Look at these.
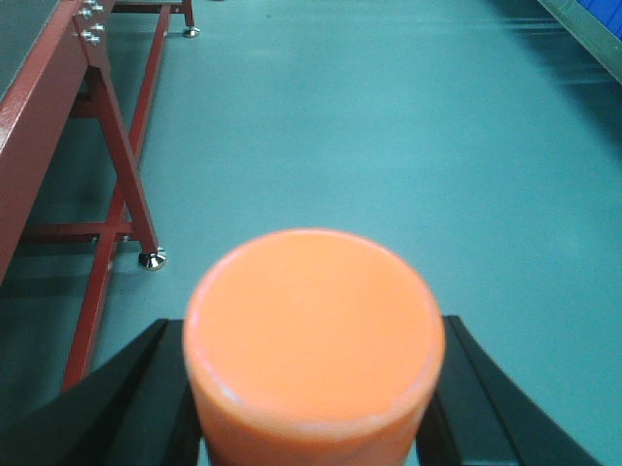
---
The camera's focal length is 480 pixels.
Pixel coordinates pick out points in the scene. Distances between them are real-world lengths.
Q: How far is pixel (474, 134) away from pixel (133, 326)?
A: roughly 1.38 m
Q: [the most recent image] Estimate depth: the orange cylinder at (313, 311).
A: Its depth is about 0.09 m.
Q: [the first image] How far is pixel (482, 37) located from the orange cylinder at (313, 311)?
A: I get 2.64 m.
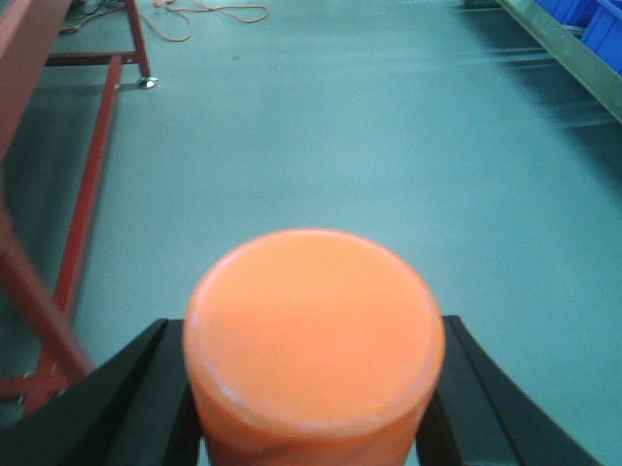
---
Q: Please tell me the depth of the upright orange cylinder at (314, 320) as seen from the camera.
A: Approximately 0.10 m.
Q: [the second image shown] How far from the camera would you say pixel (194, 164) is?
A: 1.67 m, roughly.
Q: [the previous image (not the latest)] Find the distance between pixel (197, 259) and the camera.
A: Maybe 1.40 m.
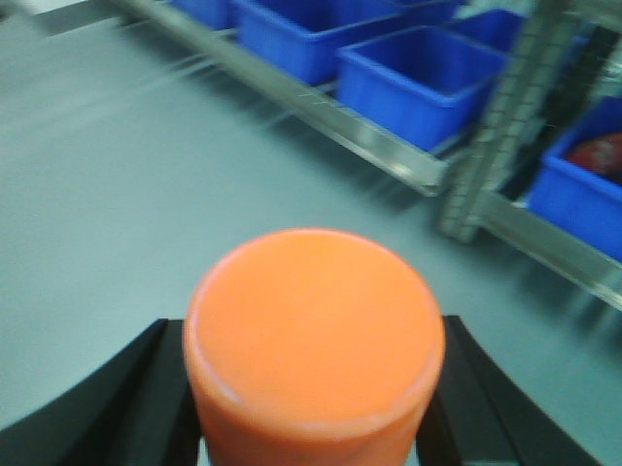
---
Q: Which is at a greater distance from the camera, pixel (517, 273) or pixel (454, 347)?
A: Pixel (517, 273) is more distant.
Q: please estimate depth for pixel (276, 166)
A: Roughly 1.73 m from the viewpoint.
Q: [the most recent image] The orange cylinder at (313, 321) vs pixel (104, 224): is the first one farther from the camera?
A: No
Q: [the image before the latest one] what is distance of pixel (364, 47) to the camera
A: The depth is 2.37 m.
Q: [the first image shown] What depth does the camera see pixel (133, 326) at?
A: It's 1.26 m away.
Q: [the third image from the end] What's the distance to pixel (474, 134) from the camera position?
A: Roughly 1.83 m.
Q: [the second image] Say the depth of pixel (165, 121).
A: Around 1.84 m.
